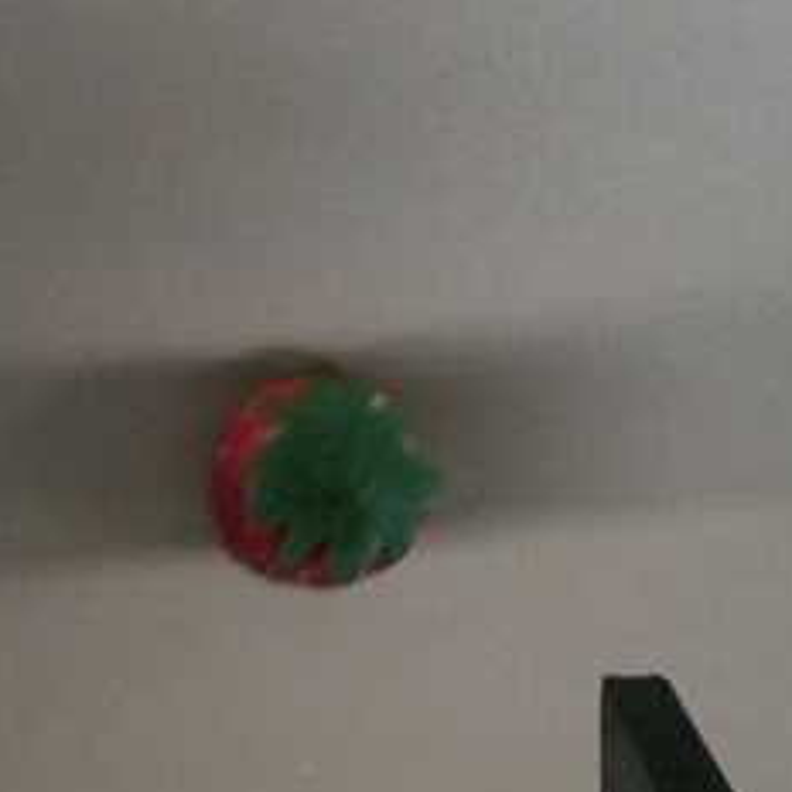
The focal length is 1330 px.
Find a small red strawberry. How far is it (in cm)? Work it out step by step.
Position in the image: (319, 479)
Edge pixels: (227, 430), (415, 535)
Apparent size = √((415 − 227)² + (535 − 430)²) = 215 px
True size ≈ 3.1 cm
Distance from the camera = focal length × true size / apparent size = 1330 × 3.1 / 215 = 19.2 cm
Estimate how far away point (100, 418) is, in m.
0.201
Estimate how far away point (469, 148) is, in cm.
19.0
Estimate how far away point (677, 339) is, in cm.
20.2
